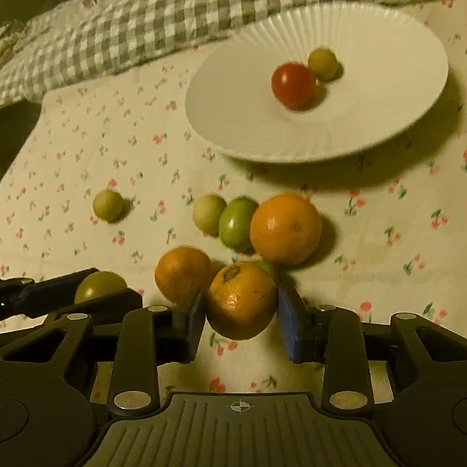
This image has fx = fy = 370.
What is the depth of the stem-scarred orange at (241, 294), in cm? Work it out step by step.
Actual size ≈ 2.9 cm
Edges: (240, 341), (243, 261)
Apparent size = sqrt((243 - 240)^2 + (341 - 261)^2) = 80 px
Depth = focal length * actual size / apparent size = 370 * 2.9 / 80 = 13.4 cm
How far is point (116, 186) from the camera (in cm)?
32.9
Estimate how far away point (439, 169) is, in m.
0.216
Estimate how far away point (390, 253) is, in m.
0.198
